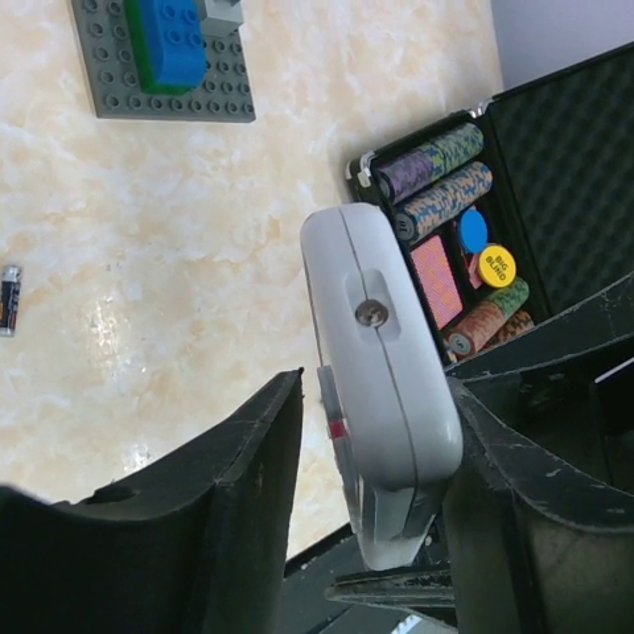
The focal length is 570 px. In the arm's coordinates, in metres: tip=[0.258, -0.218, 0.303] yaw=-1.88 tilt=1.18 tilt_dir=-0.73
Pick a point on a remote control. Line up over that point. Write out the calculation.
Remote control: at (382, 355)
Spot straight below the gripper: (38, 392)
Gap right in the image ≈ -0.025 m (measured parallel to the ground, though from here the point appears right of the landing spot)
Gap up in the image ≈ 0.007 m
Image right, in the arm's axes = (cos(yaw), sin(yaw)) = (cos(-1.88), sin(-1.88)) = (-0.304, -0.953)
Image up, in the arm's axes = (-sin(yaw), cos(yaw)) = (0.953, -0.304)
Move = gap right × image right + gap up × image up = -0.025 × (-0.304, -0.953) + 0.007 × (0.953, -0.304) = (0.014, 0.022) m
Target = tip + move = (0.258, -0.218) + (0.014, 0.022) = (0.272, -0.196) m
Length of the move = √(0.014² + 0.022²) = 0.026 m
Lined up already (within 0.02 m)? 0.026 ≥ 0.02, so no
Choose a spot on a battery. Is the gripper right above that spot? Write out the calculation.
Battery: at (9, 299)
Spot straight below the gripper: (38, 392)
Gap right in the image ≈ -0.022 m
Gap up in the image ≈ 0.056 m
Image right, in the arm's axes = (cos(yaw), sin(yaw)) = (cos(-1.88), sin(-1.88)) = (-0.304, -0.953)
Image up, in the arm's axes = (-sin(yaw), cos(yaw)) = (0.953, -0.304)
Move = gap right × image right + gap up × image up = -0.022 × (-0.304, -0.953) + 0.056 × (0.953, -0.304) = (0.060, 0.004) m
Target = tip + move = (0.258, -0.218) + (0.060, 0.004) = (0.318, -0.214) m
Length of the move = √(0.060² + 0.004²) = 0.060 m
Lined up (within 0.02 m)? 0.060 ≥ 0.02, so no
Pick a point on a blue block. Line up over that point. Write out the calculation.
Blue block: at (164, 58)
Spot straight below the gripper: (38, 392)
Gap right in the image ≈ 0.045 m
Gap up in the image ≈ 0.221 m
Image right, in the arm's axes = (cos(yaw), sin(yaw)) = (cos(-1.88), sin(-1.88)) = (-0.304, -0.953)
Image up, in the arm's axes = (-sin(yaw), cos(yaw)) = (0.953, -0.304)
Move = gap right × image right + gap up × image up = 0.045 × (-0.304, -0.953) + 0.221 × (0.953, -0.304) = (0.197, -0.110) m
Target = tip + move = (0.258, -0.218) + (0.197, -0.110) = (0.455, -0.328) m
Length of the move = √(0.197² + (-0.110)²) = 0.226 m
Lined up already (within 0.02 m)? 0.226 ≥ 0.02, so no
